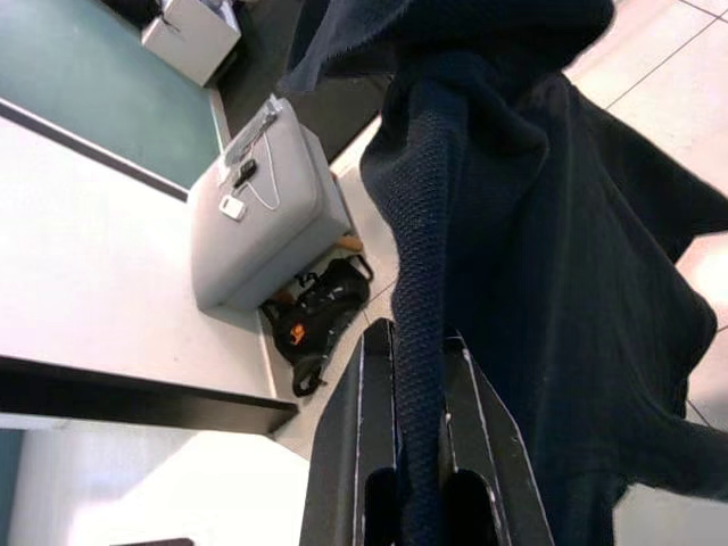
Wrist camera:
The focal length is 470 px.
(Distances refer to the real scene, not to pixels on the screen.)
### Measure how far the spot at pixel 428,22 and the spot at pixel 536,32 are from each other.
3.4 cm.

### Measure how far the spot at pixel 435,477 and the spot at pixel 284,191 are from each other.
110.9 cm.

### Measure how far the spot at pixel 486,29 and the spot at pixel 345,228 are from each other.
109.4 cm.

